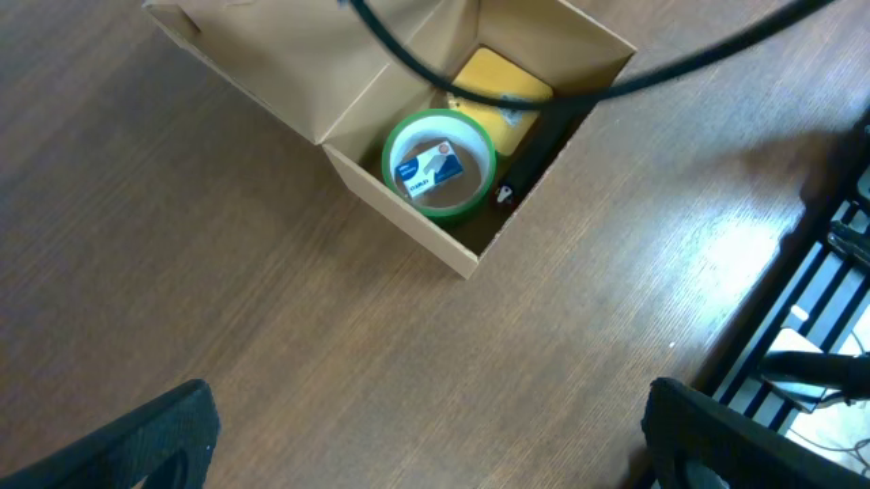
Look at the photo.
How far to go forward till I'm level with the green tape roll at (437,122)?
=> It's 30.0 cm.
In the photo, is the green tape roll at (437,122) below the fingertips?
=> No.
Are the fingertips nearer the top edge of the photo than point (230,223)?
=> No.
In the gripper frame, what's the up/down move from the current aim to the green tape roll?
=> I'd say 0.3 cm up.
